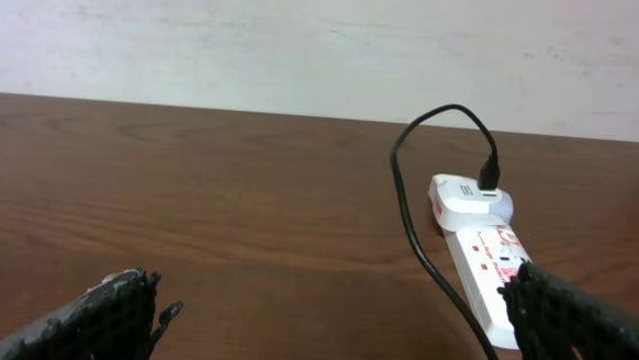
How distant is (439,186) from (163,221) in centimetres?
27.9

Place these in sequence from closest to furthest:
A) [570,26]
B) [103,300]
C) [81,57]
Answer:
[103,300]
[570,26]
[81,57]

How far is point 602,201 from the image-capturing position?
1.429 ft

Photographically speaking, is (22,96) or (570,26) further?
(22,96)

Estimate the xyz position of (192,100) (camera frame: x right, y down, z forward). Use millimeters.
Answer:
(-214, -135, 603)

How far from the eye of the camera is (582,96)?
0.564 metres

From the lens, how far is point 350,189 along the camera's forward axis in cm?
42.5

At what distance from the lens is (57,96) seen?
2.015 feet

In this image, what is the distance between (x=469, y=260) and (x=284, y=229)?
173 millimetres

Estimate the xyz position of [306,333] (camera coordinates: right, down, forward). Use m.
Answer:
(-0.009, 0.113, 0.264)

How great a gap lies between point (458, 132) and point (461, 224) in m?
0.276

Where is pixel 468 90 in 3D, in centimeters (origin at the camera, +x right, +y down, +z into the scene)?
(24.3, -14.6, 57.2)

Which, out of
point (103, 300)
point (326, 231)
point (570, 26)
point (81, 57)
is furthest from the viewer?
point (81, 57)

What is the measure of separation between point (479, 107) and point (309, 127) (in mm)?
287

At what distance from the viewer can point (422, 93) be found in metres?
0.579

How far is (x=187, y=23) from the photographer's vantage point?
21.22 inches

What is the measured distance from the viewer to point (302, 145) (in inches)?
20.14

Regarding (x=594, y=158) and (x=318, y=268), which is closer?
(x=318, y=268)

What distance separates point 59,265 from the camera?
30.7 cm

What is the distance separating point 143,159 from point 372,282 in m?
0.331

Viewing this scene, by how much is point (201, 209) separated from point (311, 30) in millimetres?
322

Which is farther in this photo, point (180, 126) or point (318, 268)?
point (180, 126)

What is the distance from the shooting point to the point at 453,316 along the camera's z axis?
0.282 m
